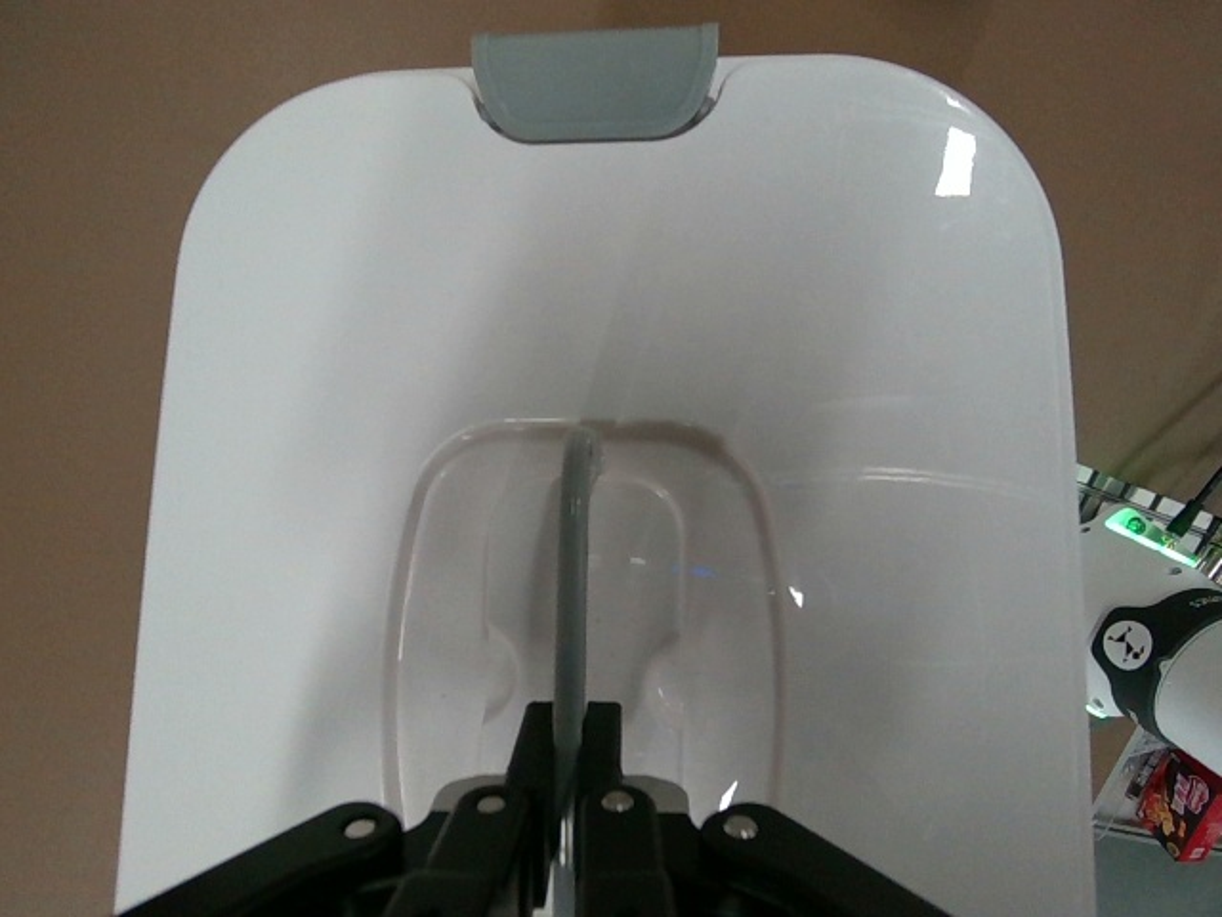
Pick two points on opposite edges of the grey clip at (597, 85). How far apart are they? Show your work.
Real size: about 5.7 cm
Endpoints: (479, 91), (710, 81)
Apparent size = sqrt((710 - 479)^2 + (91 - 81)^2) = 231 px
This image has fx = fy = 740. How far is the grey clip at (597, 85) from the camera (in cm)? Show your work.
Distance = focal length * real size / apparent size = 740 * 5.7 / 231 = 18.3 cm
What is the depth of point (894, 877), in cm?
17.5
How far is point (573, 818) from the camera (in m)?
0.126
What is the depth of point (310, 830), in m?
0.109
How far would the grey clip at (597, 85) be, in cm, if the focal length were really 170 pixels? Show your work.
Distance = focal length * real size / apparent size = 170 * 5.7 / 231 = 4.2 cm
